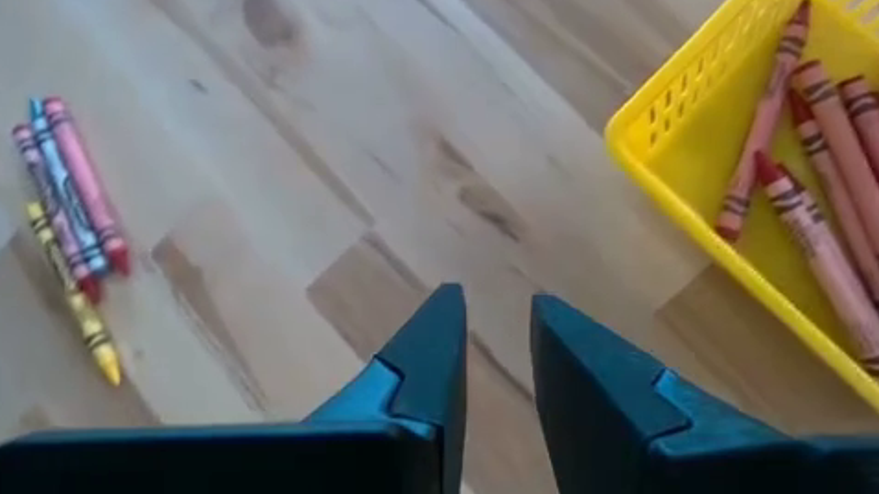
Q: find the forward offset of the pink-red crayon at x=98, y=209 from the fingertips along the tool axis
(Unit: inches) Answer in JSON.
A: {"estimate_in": 6.1}
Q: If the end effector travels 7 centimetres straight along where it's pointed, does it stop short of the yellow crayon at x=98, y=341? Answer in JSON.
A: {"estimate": true}
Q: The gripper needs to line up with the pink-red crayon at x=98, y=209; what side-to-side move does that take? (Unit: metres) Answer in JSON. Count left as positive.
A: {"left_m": 0.172}
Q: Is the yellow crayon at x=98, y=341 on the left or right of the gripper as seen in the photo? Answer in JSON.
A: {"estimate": "left"}
